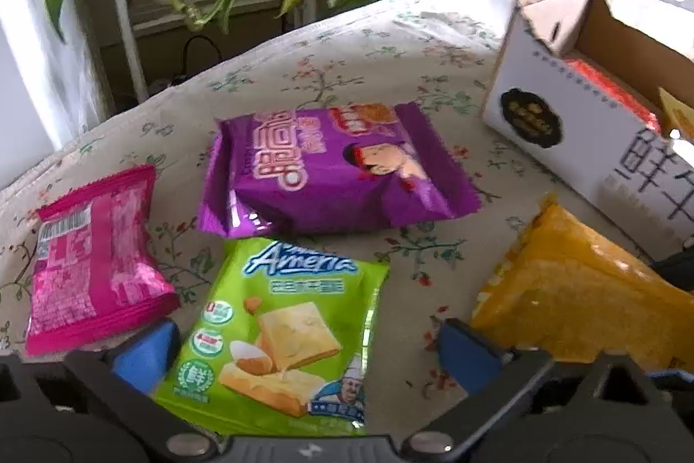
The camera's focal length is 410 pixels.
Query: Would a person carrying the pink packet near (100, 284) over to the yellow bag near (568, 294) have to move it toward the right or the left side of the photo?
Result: Right.
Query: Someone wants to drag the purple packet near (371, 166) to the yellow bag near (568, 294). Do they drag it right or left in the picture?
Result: Right.
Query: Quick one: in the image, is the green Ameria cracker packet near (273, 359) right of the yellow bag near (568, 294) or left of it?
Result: Left.
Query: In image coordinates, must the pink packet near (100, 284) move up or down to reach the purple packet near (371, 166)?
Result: Up.
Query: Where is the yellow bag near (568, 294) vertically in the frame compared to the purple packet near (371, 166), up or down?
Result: Down.
